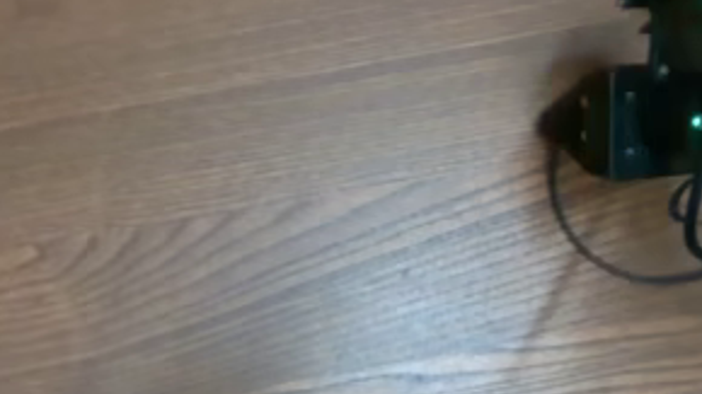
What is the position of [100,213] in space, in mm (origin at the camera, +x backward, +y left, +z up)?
(-532, 171, -12)

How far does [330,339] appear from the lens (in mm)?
516

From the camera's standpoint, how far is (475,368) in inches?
20.27

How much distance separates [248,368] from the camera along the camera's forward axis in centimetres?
50.8

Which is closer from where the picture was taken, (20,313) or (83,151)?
(20,313)

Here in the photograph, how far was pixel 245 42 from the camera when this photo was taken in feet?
1.886

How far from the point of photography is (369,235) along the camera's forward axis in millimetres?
537

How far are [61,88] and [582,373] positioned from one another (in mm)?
409

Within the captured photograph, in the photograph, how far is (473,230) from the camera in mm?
541

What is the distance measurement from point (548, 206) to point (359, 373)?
0.174 m

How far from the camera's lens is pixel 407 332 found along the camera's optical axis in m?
0.519

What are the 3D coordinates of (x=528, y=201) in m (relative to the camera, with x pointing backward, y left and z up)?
(-0.550, -0.123, -0.003)

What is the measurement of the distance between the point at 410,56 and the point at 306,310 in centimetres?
20.0

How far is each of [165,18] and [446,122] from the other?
0.220 metres

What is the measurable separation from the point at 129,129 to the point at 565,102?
31.2 centimetres

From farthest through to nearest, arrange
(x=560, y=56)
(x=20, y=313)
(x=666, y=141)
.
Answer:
(x=560, y=56), (x=20, y=313), (x=666, y=141)

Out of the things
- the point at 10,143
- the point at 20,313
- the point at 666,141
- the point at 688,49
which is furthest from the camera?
the point at 10,143

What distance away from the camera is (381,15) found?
586mm

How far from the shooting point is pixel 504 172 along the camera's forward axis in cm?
55.5

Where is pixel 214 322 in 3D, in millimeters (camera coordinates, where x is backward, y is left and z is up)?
(-515, 90, -83)

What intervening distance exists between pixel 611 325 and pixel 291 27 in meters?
0.306

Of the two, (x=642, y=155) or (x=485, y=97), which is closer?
(x=642, y=155)

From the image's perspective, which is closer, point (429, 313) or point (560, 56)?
point (429, 313)
